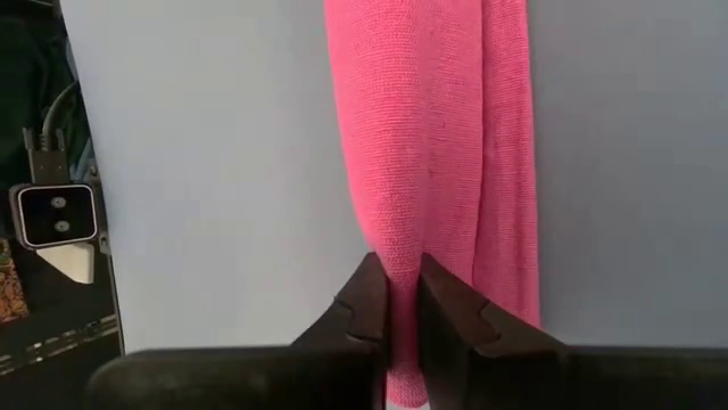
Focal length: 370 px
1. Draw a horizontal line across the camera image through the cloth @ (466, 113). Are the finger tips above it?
no
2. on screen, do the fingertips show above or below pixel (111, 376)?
above
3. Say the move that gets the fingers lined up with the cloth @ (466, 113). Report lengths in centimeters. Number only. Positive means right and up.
(2.2, 4.2)
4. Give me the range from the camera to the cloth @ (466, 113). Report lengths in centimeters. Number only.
11.9
